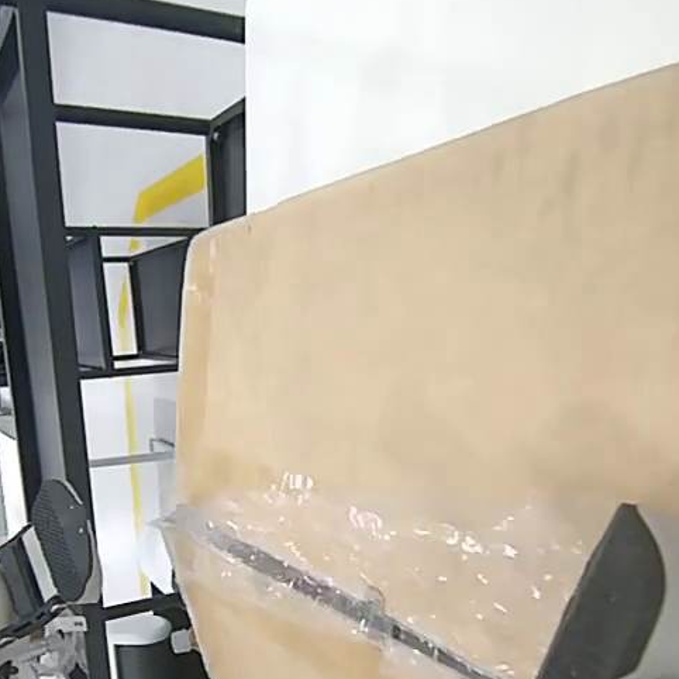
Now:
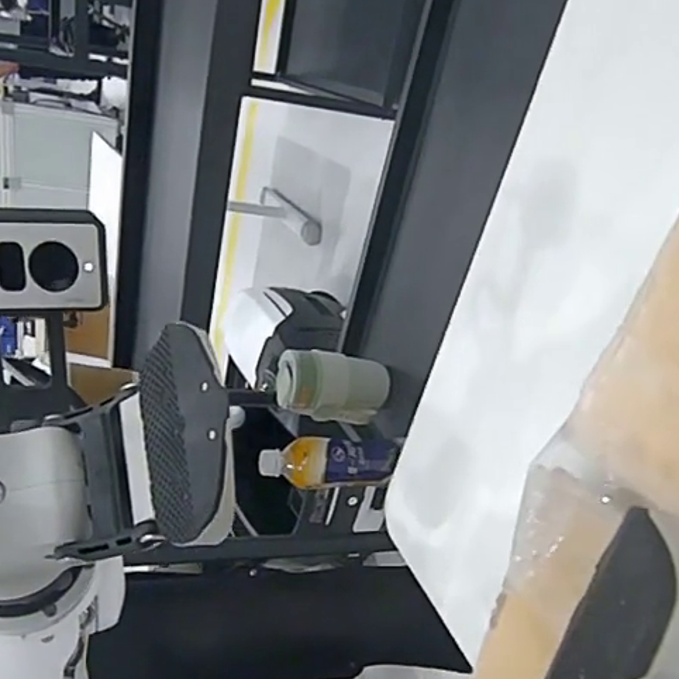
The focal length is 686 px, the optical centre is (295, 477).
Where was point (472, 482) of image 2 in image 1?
hidden
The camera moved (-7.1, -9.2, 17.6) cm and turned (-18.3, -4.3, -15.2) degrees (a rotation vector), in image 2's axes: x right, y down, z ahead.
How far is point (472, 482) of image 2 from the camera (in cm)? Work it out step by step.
Match in image 1: hidden, so can't triangulate
Depth ≈ 45.1 cm
